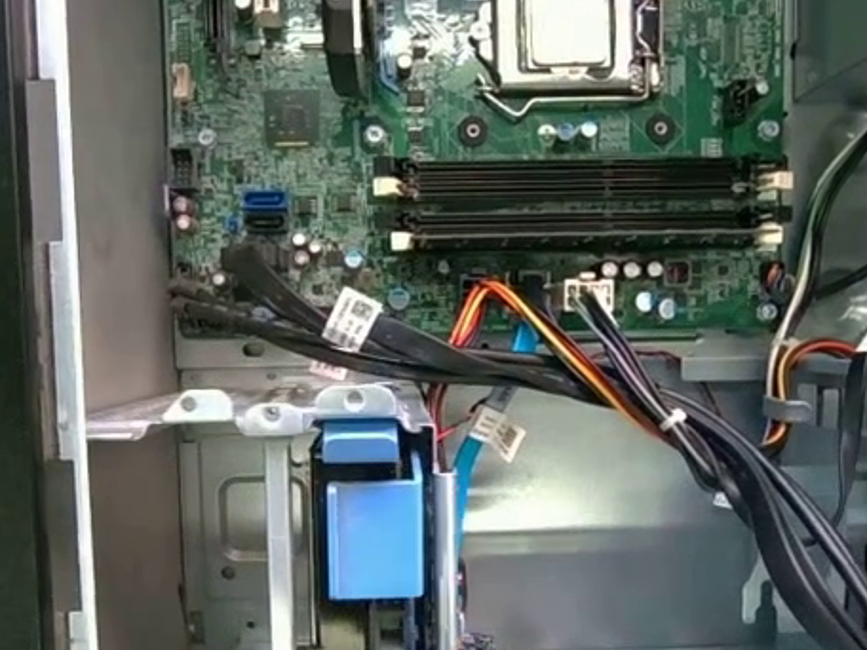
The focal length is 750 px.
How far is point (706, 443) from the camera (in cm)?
25.1
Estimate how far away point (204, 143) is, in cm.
29.4
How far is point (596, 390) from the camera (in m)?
0.252
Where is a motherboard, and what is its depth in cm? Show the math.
Location: (423, 111)
Opposite edges: (170, 129), (782, 129)
Size in the image = 782 - 170 = 612 px
Actual size ≈ 24.3 cm
Distance from the camera = focal length · actual size / size in the image = 750 · 24.3 / 612 = 29.8 cm
